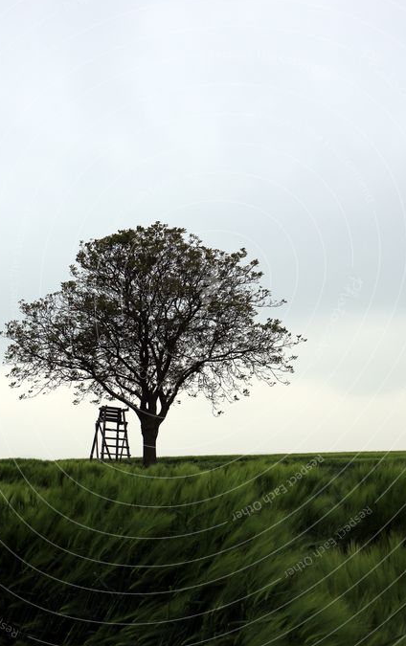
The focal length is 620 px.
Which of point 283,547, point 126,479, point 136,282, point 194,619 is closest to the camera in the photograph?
point 194,619

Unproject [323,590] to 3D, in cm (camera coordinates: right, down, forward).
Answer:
(52, 116, 269)

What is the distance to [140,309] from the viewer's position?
28.5 meters

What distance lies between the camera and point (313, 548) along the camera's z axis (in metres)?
3.36

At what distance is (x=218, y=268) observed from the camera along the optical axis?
30.8 m

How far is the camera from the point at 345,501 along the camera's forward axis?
3782 mm

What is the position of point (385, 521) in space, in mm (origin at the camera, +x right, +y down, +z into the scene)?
(1089, 1183, 3685)

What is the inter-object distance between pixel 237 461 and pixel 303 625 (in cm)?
186

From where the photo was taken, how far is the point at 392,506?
376 cm

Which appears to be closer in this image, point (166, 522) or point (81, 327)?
point (166, 522)

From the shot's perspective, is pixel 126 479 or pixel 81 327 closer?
pixel 126 479

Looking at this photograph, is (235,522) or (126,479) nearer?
(235,522)

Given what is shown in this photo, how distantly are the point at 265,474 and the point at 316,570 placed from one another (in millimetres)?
1189

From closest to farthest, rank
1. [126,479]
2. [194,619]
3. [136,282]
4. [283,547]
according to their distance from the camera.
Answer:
[194,619] → [283,547] → [126,479] → [136,282]

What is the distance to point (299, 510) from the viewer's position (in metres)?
3.63

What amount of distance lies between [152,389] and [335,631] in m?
28.3

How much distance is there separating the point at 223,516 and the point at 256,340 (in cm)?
2787

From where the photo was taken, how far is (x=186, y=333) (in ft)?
97.9

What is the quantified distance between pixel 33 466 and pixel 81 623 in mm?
2175

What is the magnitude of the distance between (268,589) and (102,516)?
0.80m

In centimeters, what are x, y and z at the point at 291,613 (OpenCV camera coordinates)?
(35, 115, 244)

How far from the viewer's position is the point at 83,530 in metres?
2.70

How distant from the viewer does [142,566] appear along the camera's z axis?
8.48ft
